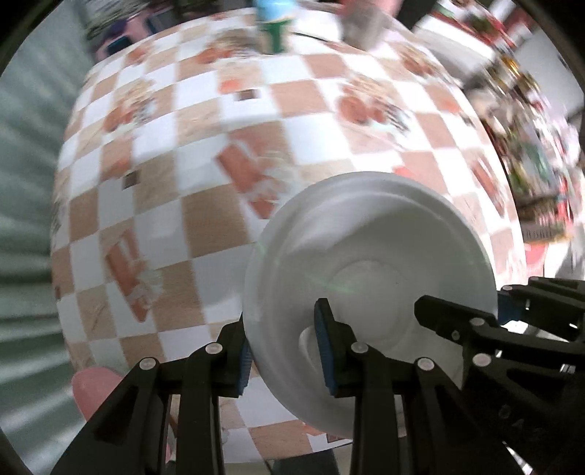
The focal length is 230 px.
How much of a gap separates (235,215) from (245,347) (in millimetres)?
157

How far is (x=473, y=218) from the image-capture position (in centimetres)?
23.2

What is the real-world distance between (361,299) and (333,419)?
7.7cm

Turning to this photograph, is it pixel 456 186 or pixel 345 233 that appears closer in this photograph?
pixel 345 233

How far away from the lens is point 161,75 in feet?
0.780

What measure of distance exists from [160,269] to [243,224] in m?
0.103

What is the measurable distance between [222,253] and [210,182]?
3.06 inches

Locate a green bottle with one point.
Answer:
(274, 33)

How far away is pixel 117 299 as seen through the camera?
205mm

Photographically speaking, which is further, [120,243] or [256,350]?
[120,243]

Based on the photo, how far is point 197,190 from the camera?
0.730 feet

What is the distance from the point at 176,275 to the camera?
0.697ft

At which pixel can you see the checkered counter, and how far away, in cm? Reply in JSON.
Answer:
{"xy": [205, 121], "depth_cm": 23.1}

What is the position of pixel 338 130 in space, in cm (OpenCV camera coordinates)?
(5.8, -13.9, 23.5)

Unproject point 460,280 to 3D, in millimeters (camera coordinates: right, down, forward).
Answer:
(117, 21, 120)

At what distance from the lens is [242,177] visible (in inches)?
8.88

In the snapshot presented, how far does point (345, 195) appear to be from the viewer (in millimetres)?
118

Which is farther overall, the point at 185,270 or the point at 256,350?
the point at 185,270

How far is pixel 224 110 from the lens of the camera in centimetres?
23.3
